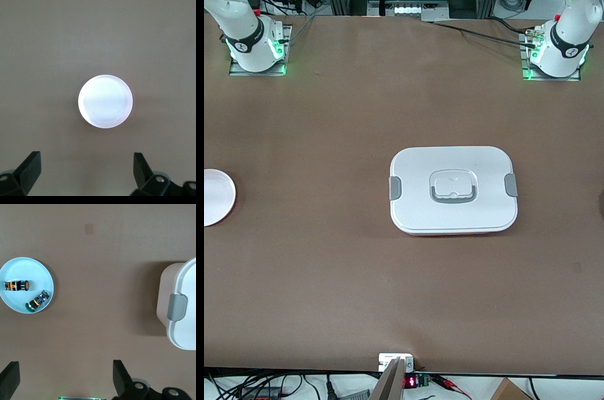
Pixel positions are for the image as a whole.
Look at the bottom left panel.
Input: how far left or right do the fingers have to go to be in line with the box @ (186, 310)
Report lengths in millimeters.
Output: right by 265
Input: which direction should the robot hand go, and how much, to face the plate @ (11, 300) straight on
Report lengths in millimeters.
Output: left by 218, then up by 41
Input: I'd like to know the vertical offset, gripper frame, from my fingers' line to the box @ (186, 310). Report lengths in millimeters.
Output: up by 28
